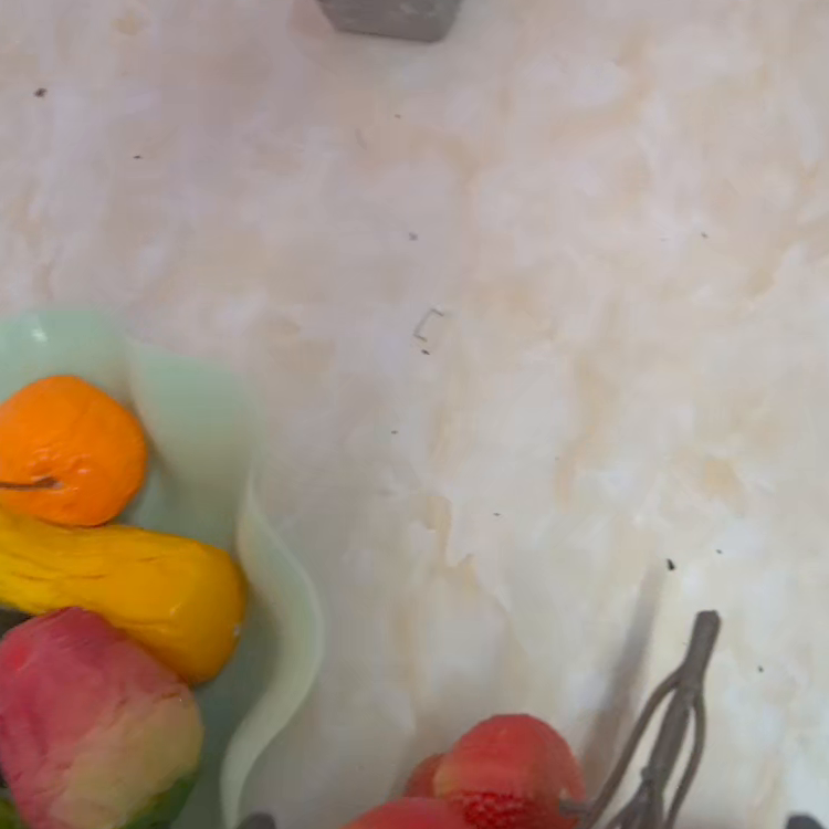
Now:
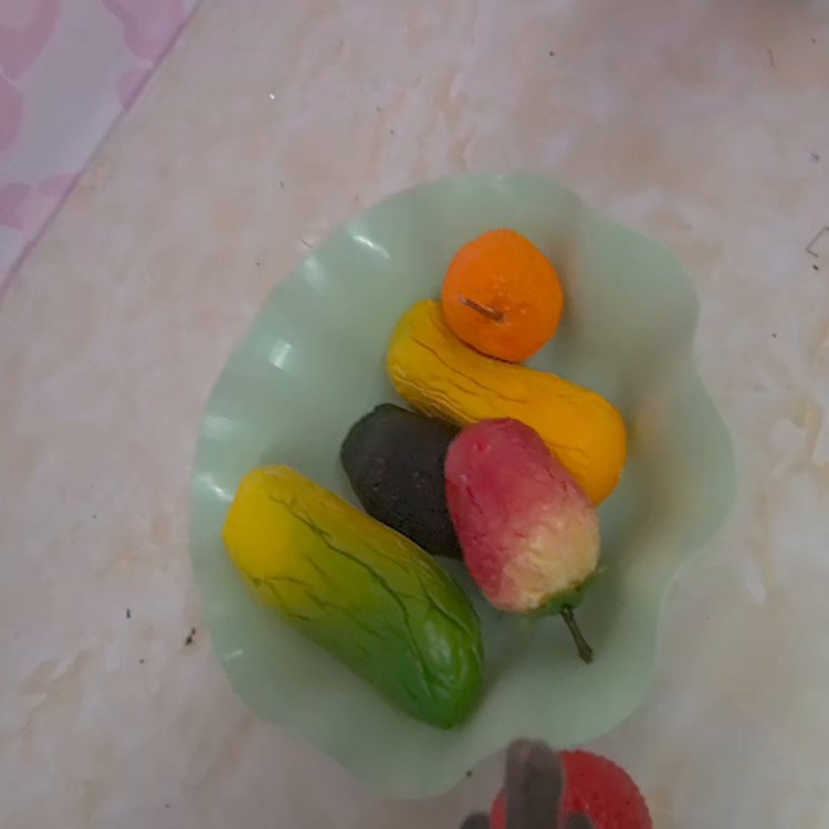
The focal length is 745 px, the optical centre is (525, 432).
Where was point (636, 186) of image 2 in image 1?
[238, 291]
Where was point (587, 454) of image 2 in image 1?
[178, 624]
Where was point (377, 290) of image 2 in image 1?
out of view
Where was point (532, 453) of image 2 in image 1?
[86, 652]
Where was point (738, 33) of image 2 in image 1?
[326, 116]
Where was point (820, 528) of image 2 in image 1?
[461, 636]
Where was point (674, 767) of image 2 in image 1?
out of view
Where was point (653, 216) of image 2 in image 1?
[259, 321]
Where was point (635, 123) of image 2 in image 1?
[231, 222]
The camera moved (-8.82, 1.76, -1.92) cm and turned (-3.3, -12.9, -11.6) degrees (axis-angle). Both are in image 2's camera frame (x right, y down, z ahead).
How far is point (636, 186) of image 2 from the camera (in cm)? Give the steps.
Match in image 1: (238, 291)
Lens distortion: small, but non-square pixels can throw off triangulation
Depth ≈ 36.0 cm
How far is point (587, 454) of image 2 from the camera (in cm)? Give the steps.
Match in image 1: (178, 624)
Lens distortion: small, but non-square pixels can throw off triangulation
Depth ≈ 28.6 cm
